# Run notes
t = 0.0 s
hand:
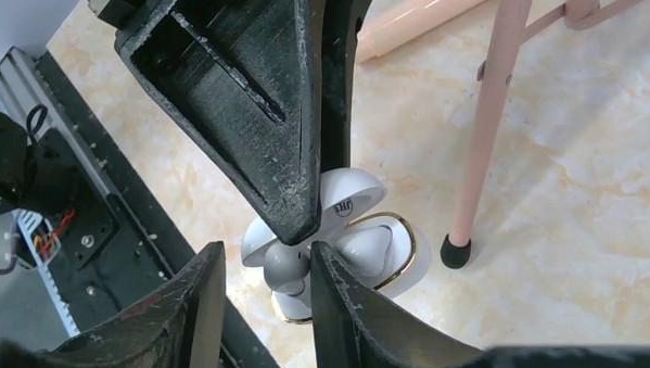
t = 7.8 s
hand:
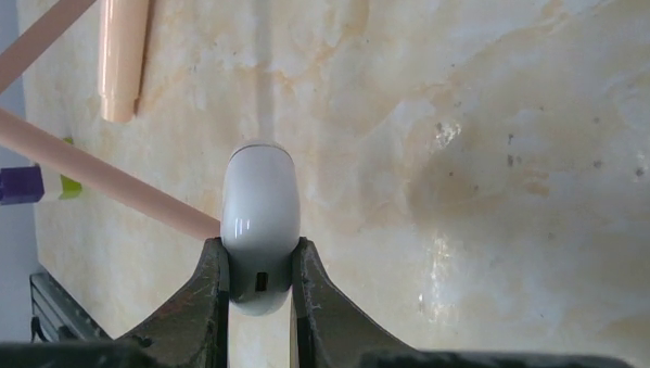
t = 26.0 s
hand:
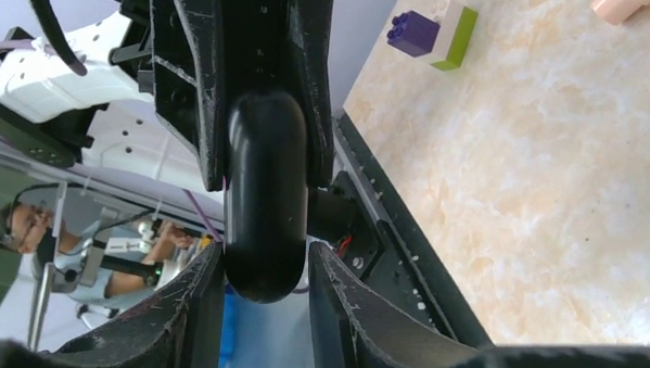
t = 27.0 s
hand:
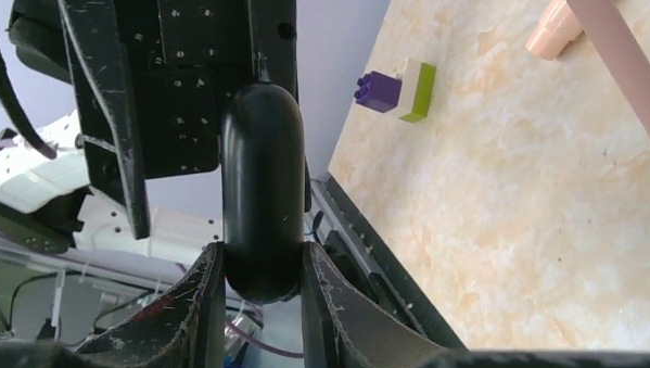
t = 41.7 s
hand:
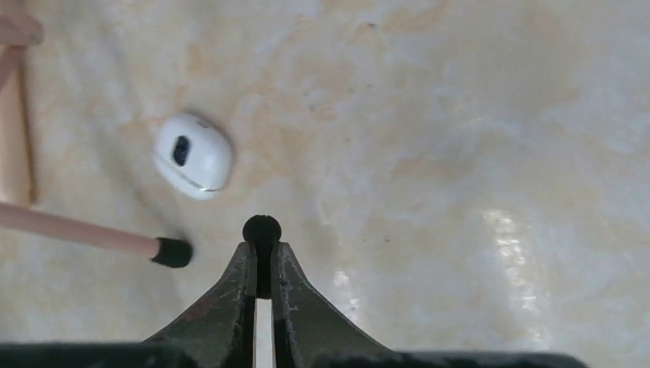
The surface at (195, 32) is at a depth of 279 mm.
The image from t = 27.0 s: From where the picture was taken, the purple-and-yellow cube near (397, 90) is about 548 mm away.
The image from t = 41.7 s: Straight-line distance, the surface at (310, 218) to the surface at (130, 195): 155 mm.
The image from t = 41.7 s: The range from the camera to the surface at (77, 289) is 402 mm.
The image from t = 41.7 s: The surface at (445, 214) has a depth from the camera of 234 mm.
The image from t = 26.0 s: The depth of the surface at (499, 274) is 382 mm.
